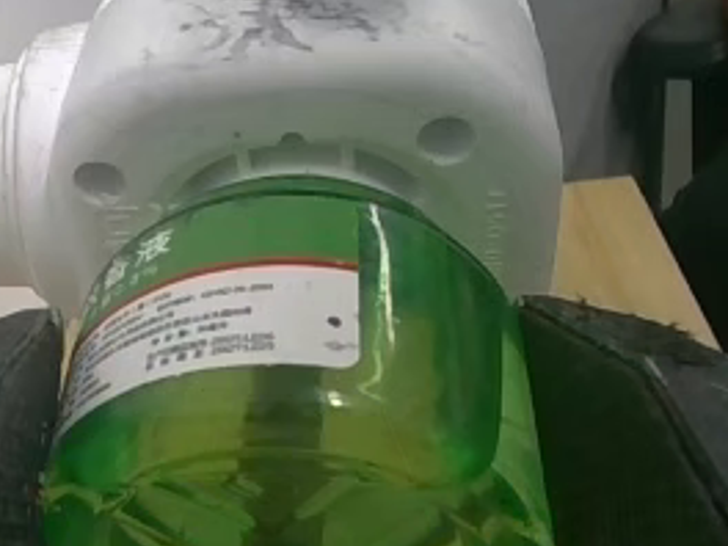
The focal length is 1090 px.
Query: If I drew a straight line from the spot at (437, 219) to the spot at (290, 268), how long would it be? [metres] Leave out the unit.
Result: 0.023
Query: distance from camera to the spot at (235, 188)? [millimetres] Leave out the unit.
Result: 94
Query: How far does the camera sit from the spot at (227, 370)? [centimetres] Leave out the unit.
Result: 8.0
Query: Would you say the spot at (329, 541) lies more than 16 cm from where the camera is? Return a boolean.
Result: false
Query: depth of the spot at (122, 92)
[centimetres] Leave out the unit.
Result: 9.7
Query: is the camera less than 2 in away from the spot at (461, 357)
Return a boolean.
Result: false
